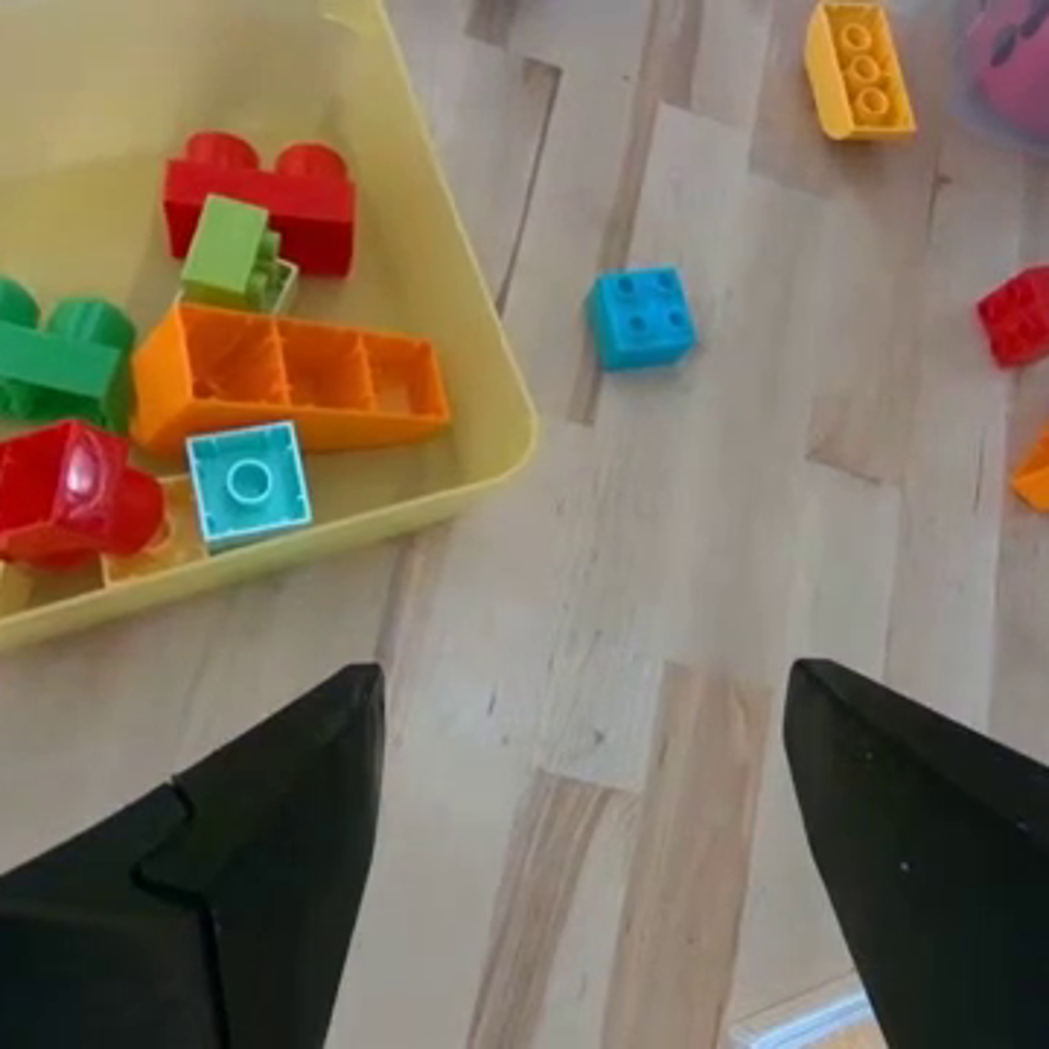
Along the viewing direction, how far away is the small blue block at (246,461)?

28.8 cm

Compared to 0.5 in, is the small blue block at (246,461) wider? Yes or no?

yes

